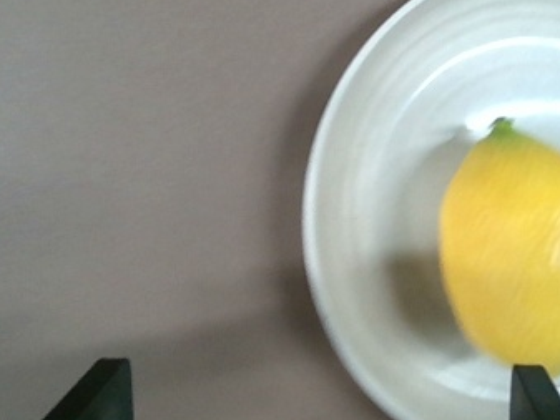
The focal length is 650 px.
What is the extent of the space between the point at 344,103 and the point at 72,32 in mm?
103

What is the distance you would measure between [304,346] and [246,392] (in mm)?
29

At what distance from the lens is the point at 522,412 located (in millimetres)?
135

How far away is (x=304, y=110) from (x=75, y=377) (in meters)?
0.132

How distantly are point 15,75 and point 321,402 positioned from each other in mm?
170

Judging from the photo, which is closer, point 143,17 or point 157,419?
point 143,17

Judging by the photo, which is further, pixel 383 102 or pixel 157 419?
pixel 157 419

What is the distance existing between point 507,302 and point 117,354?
14.5 cm

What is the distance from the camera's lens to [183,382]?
0.260 meters

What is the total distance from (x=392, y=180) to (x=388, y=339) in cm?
6.1

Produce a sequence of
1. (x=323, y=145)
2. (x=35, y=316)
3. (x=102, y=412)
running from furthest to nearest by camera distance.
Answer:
(x=35, y=316) > (x=323, y=145) > (x=102, y=412)

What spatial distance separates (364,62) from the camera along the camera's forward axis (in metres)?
0.225

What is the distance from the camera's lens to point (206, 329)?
258 mm

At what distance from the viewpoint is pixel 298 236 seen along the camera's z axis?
25.6cm

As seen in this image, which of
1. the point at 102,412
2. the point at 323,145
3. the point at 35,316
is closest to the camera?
the point at 102,412

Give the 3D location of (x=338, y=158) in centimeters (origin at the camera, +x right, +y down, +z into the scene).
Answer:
(2.2, -1.9, 23.6)

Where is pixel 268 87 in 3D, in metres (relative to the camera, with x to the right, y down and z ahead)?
(-0.004, -0.047, 0.247)

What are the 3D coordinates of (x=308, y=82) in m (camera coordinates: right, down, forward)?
(0.011, -0.050, 0.248)

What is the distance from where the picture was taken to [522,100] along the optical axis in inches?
9.72

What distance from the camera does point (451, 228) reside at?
0.221 m

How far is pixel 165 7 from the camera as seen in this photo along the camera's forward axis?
0.241m

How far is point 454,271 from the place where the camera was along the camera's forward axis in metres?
0.221

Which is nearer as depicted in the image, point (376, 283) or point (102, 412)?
point (102, 412)
